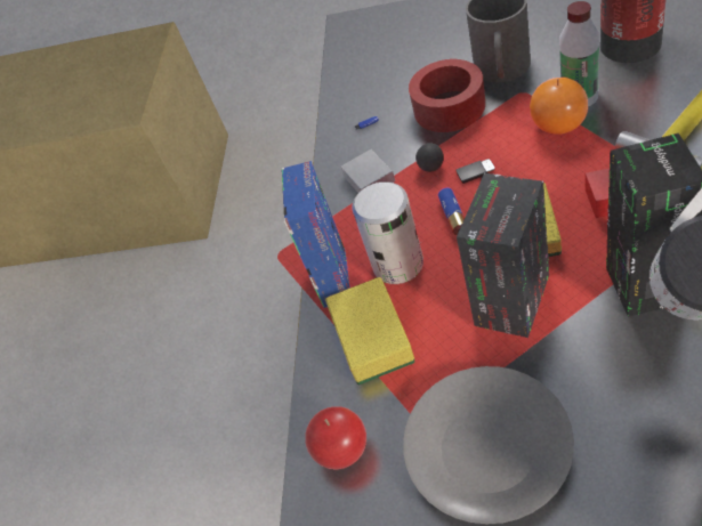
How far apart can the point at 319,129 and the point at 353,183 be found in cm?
16.0

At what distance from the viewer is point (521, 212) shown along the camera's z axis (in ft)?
2.47

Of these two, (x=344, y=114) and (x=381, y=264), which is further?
(x=344, y=114)

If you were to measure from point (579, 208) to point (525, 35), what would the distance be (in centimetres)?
30.5

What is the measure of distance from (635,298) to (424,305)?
0.797ft

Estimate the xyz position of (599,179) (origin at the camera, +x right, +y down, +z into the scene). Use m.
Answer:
(0.309, -0.104, 0.927)

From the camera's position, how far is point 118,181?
1.90m

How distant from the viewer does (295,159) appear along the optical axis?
2188mm

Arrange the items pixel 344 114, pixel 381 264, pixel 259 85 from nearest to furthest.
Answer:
pixel 381 264
pixel 344 114
pixel 259 85

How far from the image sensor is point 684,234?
1.842 ft

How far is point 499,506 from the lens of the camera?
2.380 feet

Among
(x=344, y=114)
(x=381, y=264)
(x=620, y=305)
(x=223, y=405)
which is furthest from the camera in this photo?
(x=223, y=405)

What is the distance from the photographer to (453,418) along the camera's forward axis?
80.4 centimetres

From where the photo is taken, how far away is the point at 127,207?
6.469 ft

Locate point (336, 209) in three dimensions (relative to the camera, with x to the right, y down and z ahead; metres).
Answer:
(-0.021, -0.075, 1.052)

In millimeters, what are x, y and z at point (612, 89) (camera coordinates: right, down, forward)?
(375, -249, 1071)

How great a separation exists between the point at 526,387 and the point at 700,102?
1.565 feet

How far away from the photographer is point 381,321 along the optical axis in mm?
867

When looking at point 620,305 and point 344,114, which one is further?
point 344,114

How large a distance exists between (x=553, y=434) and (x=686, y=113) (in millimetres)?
486

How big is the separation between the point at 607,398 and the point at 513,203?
22.8 cm

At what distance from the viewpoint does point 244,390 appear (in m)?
1.72
